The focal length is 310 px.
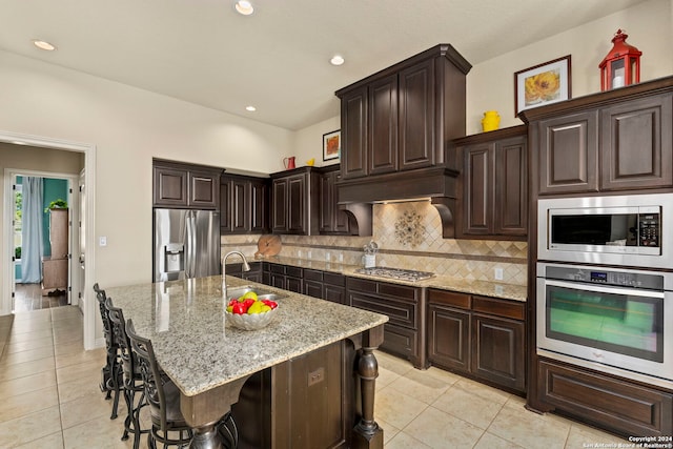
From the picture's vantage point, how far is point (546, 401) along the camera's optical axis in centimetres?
230

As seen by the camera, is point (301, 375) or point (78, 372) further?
point (78, 372)

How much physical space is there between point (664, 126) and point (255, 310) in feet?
8.76

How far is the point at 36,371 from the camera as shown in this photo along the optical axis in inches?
118

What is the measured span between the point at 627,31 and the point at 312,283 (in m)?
3.97

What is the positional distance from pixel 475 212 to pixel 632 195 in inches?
45.2

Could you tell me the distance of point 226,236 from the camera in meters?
5.24

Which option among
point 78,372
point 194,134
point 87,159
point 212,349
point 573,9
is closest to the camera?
point 212,349

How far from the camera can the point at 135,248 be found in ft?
12.7

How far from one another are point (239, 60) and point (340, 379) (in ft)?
10.3

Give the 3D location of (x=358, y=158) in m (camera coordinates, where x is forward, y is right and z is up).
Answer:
(3.62, 0.25, 0.78)

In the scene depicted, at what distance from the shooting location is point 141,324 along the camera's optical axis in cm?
185

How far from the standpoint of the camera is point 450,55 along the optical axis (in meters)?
2.94

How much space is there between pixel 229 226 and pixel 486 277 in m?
3.76

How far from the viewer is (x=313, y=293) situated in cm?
429

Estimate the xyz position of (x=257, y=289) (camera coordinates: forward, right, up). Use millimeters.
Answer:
(2785, -717, -589)

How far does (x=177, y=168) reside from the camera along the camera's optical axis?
4.16 m

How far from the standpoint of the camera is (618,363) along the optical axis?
200 centimetres

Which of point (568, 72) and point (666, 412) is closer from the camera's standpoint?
point (666, 412)

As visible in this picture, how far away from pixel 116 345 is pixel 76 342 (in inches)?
93.8

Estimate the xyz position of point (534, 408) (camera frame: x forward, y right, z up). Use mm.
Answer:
(2354, 1514, -1405)

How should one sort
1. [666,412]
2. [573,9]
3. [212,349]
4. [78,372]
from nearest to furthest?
[212,349], [666,412], [573,9], [78,372]

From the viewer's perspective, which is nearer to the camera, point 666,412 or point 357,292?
point 666,412
